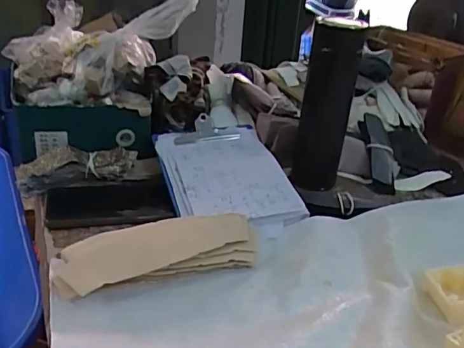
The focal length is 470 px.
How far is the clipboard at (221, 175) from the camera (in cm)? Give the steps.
Endpoints: (153, 139), (308, 215)
True span: about 21.8 cm
Apparent span = sqrt((308 - 153)^2 + (215 - 139)^2) = 173 px
Depth = focal length * true span / apparent span = 470 * 21.8 / 173 = 59.2 cm
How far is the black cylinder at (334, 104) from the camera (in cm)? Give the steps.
Endpoints: (341, 24), (307, 190)
True span: about 22.7 cm
Apparent span = sqrt((341 - 307)^2 + (190 - 24)^2) = 169 px
Depth = focal length * true span / apparent span = 470 * 22.7 / 169 = 63.1 cm
